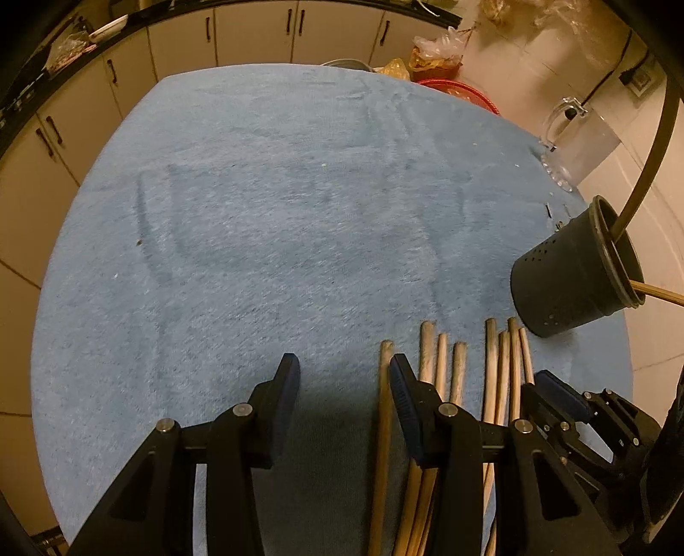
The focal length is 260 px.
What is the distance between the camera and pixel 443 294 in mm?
163

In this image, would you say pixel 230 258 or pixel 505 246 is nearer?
pixel 230 258

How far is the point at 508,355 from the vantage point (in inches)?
6.11

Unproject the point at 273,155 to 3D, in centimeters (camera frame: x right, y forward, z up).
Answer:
(-5.3, 17.9, 10.8)

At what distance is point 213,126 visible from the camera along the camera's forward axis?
0.599 ft

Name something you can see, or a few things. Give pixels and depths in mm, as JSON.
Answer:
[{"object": "blue cloth", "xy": [274, 223], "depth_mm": 158}]

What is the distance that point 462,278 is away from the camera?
0.562ft

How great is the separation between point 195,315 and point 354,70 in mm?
359

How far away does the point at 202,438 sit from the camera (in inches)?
2.52

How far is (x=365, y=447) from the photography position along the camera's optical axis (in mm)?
123

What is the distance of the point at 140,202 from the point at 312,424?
193 mm

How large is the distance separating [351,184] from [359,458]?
0.589 ft

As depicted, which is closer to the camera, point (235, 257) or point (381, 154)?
point (235, 257)

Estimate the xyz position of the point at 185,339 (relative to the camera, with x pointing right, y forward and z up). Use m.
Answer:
(-0.086, 0.124, -0.025)

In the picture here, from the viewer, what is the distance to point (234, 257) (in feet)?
0.477

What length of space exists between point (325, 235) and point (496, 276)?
134 mm

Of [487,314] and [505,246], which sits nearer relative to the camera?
[487,314]

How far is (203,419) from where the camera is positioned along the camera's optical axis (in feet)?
0.367
